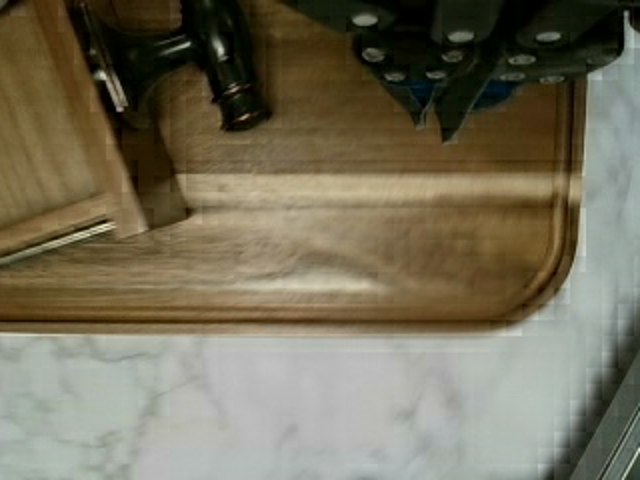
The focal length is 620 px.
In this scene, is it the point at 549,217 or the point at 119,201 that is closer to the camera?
the point at 119,201

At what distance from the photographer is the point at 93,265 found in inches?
13.34

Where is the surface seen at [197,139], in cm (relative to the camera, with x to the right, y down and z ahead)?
(-6.7, -5.5, 33.5)

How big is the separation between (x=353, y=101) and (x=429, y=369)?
160 millimetres

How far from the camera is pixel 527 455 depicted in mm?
366

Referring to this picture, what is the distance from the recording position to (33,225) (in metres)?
0.25

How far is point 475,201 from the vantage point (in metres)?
0.34

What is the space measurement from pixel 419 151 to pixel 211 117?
115mm

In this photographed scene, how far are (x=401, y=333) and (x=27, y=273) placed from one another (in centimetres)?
20.8

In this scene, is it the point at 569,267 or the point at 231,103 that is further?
the point at 569,267

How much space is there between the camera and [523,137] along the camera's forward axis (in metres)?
0.34

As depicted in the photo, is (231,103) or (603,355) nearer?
(231,103)

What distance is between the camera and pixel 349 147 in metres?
0.34

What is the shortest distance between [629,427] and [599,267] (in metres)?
0.09

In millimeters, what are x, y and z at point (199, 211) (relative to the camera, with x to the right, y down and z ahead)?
(-67, -16, 338)

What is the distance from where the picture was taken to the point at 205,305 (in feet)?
1.12

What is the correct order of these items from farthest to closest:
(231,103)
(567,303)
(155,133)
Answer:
(567,303) → (155,133) → (231,103)

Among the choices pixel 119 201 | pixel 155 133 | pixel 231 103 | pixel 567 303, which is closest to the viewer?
pixel 119 201

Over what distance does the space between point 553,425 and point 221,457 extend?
7.71 inches

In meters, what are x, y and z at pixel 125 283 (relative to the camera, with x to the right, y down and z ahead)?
(-0.108, 0.024, 0.340)

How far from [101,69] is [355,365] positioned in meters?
0.21

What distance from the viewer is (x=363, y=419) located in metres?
0.36

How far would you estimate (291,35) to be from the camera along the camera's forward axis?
1.093 ft
